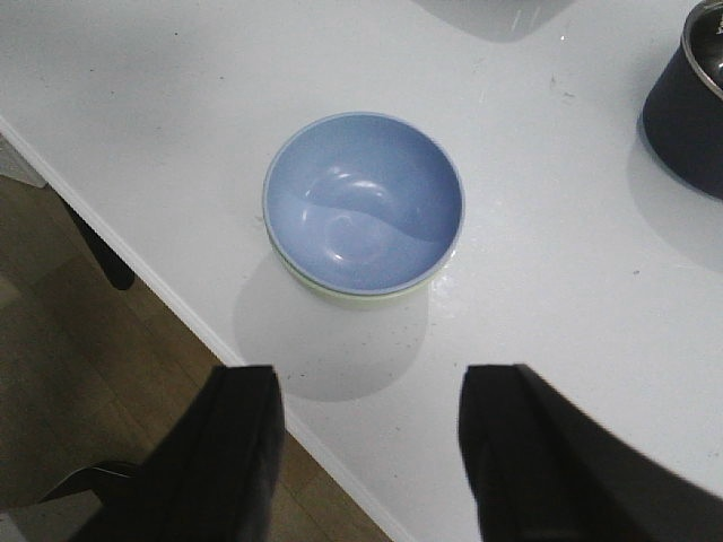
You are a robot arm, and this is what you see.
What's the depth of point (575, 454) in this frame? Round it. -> Close to 0.08 m.
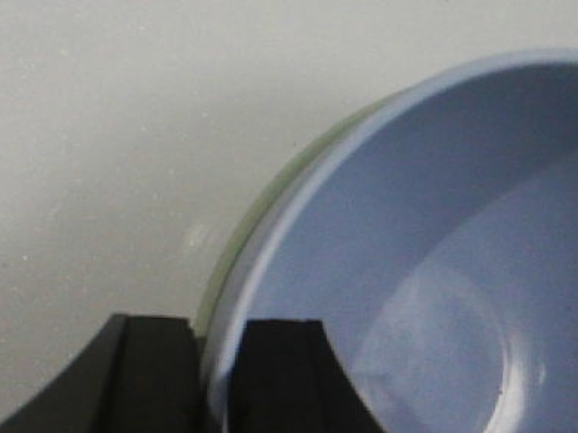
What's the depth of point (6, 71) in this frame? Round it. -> Close to 0.19 m.
